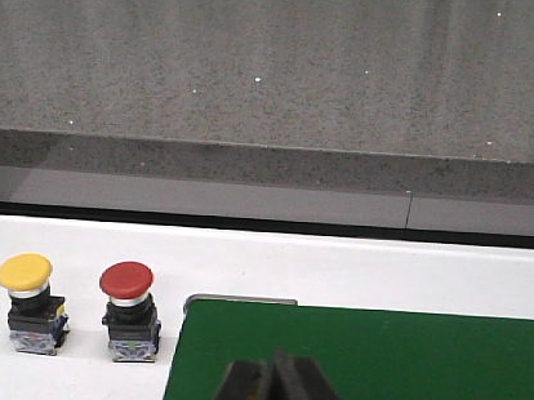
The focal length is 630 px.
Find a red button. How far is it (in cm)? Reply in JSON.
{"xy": [125, 280], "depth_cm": 46.0}
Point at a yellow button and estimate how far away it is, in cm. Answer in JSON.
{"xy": [25, 271], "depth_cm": 46.5}
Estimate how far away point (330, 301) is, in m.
0.560
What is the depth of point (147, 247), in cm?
61.8
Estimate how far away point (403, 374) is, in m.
0.399
